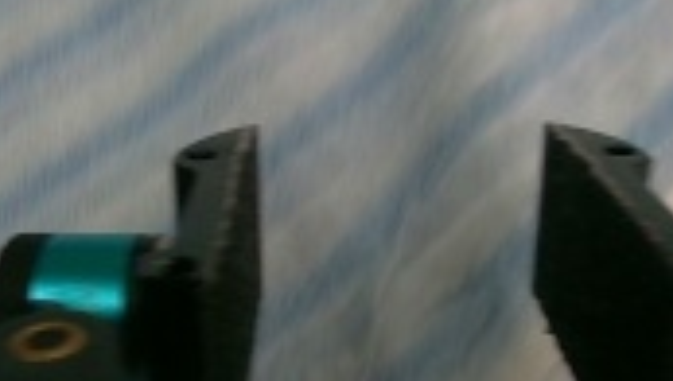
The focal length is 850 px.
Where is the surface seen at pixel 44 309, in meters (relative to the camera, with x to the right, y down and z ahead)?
(-0.027, 0.011, 0.077)

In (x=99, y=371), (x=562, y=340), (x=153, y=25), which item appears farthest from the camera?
(x=153, y=25)

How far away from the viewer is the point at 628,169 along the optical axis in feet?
0.280

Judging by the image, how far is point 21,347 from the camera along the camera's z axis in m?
0.067

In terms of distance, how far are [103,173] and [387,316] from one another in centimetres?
4.7

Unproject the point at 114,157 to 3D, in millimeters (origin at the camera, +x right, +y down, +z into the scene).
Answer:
(-33, -5, 126)

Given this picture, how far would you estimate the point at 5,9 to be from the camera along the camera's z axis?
0.137m

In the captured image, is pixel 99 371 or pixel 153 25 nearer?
pixel 99 371

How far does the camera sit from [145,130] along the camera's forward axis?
0.419ft

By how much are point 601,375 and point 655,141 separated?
0.054 m

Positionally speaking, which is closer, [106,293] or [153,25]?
[106,293]

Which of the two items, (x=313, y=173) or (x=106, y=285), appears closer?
(x=106, y=285)

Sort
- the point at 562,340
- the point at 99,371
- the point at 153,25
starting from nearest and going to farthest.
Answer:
1. the point at 99,371
2. the point at 562,340
3. the point at 153,25

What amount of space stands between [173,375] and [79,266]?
15 mm

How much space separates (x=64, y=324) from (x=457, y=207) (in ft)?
0.216

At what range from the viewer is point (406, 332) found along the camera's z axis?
0.377 ft

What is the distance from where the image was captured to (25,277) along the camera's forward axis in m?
0.079

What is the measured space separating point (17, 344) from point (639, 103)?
9.8 cm

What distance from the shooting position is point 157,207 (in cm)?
11.8

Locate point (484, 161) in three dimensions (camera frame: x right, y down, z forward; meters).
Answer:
(0.022, -0.004, 0.125)

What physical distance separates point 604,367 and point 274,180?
57 mm

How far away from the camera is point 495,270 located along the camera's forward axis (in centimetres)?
11.8

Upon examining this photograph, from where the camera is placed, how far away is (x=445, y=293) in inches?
4.61
